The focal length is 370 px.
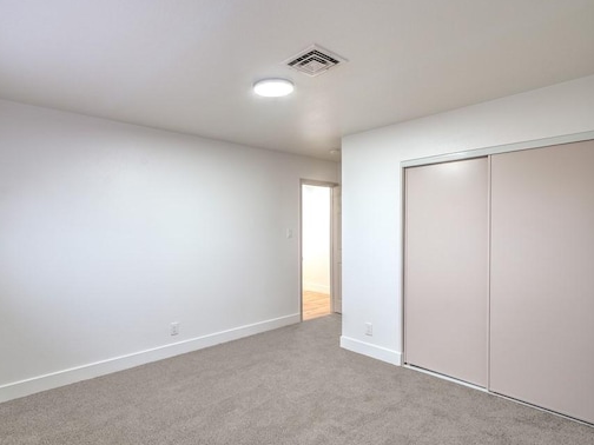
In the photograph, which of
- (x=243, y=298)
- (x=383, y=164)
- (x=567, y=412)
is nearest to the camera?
(x=567, y=412)

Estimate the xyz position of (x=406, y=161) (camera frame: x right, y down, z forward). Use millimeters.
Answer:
(1061, -595, 3742)

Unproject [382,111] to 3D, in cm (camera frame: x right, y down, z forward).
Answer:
(75, -99, 337)

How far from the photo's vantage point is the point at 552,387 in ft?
9.47

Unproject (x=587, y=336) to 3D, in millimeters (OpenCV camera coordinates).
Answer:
(2030, 798, 2736)

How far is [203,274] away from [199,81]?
92.8 inches

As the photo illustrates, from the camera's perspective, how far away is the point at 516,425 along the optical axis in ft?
8.84

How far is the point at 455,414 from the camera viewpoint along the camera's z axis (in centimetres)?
283

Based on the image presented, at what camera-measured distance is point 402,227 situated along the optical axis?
12.4ft

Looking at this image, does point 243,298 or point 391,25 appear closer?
point 391,25

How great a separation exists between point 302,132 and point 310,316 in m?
2.96

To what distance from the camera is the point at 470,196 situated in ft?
11.1

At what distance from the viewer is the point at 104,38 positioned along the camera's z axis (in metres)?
1.97

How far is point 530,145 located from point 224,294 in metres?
3.40

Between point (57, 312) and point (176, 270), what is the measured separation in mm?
1194

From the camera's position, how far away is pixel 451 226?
349 cm

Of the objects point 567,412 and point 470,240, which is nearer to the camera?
point 567,412

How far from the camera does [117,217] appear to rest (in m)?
3.57

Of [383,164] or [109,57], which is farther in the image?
[383,164]

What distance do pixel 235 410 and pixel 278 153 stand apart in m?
3.33

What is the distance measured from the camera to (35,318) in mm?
3042

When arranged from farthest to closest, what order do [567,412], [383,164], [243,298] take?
[243,298]
[383,164]
[567,412]

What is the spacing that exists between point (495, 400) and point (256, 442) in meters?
1.96
